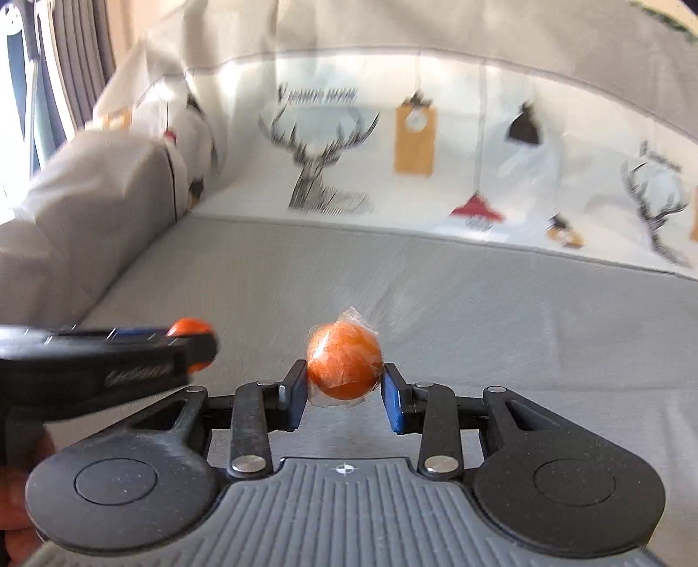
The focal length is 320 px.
Depth comparison of the spot at pixel <509, 131> and the spot at pixel <303, 121>: the farther is the spot at pixel <303, 121>.
Along the camera's viewing axis, the spot at pixel <327, 281> is 14.0 inches out.
Between the spot at pixel <509, 131> and the spot at pixel <315, 173>, the distance is 12.2 inches.
The spot at pixel <326, 125> lies at roughly 18.4 inches from the camera.
In terms of distance to the camera, between the spot at pixel <238, 311> and the spot at pixel <315, 173> the larger belongs to the spot at pixel <315, 173>.
Taking depth into account, the spot at pixel <238, 311> and the spot at pixel <326, 125> are 12.8 inches apart.
